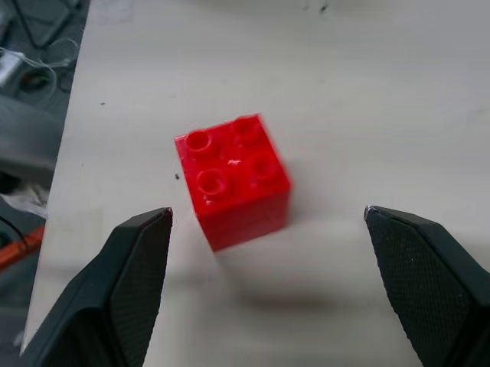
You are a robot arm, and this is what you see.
In reality, the red cube is 1.2 inches wide.
Measured end to end, the red cube is approximately 1.7 inches.
The red cube sits 3.7 inches from the camera.
